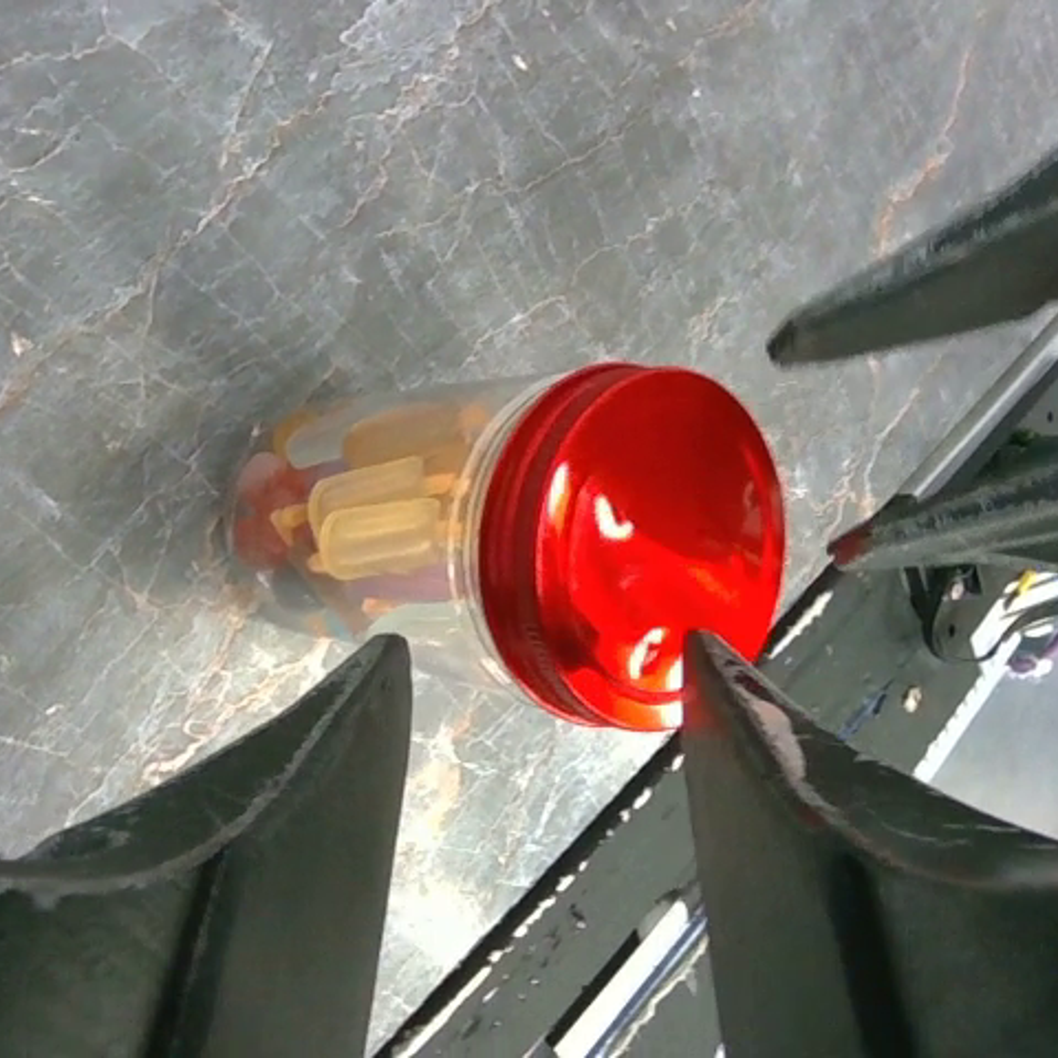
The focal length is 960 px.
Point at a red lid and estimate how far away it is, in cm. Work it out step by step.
Location: (631, 523)
Opposite edges: (613, 727), (649, 369)
Span in the image = sqrt((649 - 613)**2 + (727 - 369)**2) = 360 px
Physical span ~ 6.1 cm
Depth = focal length * physical span / span in the image = 960 * 6.1 / 360 = 16.3 cm
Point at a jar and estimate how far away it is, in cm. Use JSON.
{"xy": [534, 519], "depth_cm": 14.6}
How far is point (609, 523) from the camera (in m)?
0.15
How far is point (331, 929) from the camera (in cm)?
9.3
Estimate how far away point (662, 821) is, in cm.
34.5
